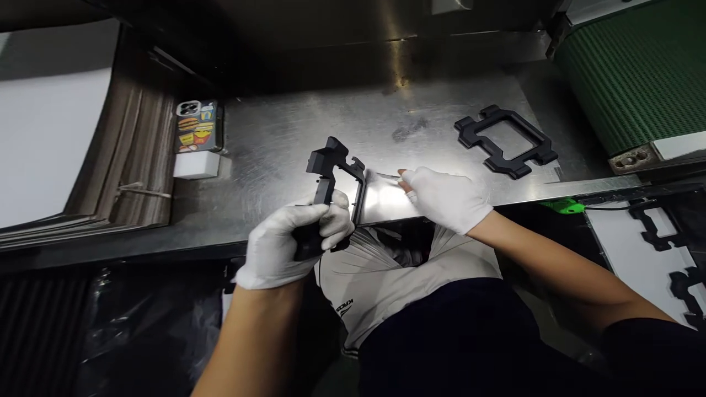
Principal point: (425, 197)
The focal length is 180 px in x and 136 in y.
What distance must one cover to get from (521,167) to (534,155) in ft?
0.14

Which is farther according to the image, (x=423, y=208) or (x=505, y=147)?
(x=505, y=147)

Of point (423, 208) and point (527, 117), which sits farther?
point (527, 117)

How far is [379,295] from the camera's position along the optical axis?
0.40 meters

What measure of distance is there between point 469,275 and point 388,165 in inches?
14.93

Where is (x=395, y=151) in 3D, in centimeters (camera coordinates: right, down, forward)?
(-5.8, -11.8, 35.0)

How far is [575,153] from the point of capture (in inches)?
14.01

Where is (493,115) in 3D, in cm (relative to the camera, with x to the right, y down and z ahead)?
(13.6, -21.3, 35.5)

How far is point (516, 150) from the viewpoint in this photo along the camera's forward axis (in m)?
0.35

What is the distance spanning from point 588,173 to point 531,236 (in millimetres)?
243

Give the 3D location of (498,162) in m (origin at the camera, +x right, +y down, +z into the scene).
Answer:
(0.134, -0.085, 0.328)

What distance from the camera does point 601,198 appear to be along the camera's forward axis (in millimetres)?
450

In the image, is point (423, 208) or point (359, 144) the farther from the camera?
point (359, 144)

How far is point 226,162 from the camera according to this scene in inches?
13.89

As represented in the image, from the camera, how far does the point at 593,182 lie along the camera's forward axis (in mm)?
338

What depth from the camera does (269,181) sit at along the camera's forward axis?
0.34 meters

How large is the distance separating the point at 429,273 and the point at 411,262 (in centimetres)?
25.1

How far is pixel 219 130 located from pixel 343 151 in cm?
33.9

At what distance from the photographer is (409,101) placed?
0.38 m

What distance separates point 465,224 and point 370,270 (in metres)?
0.34

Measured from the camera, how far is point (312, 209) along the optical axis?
0.17 metres
